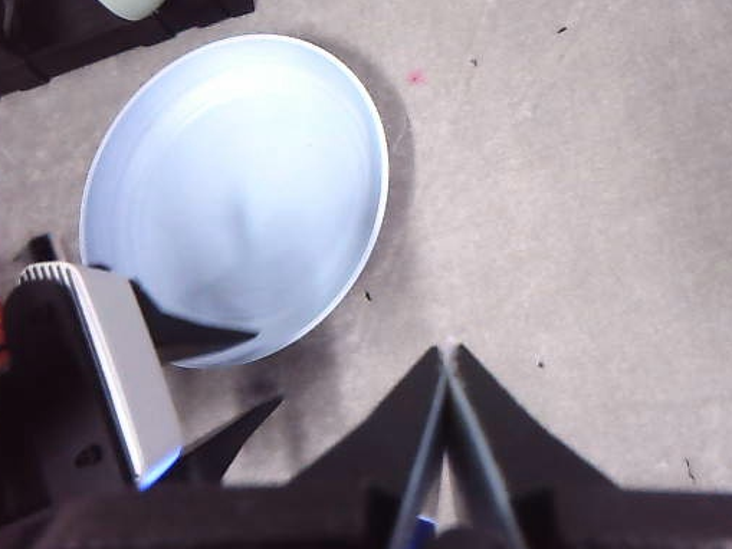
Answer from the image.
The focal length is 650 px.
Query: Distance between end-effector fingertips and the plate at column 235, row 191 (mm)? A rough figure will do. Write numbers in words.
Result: Three hundred one millimetres.
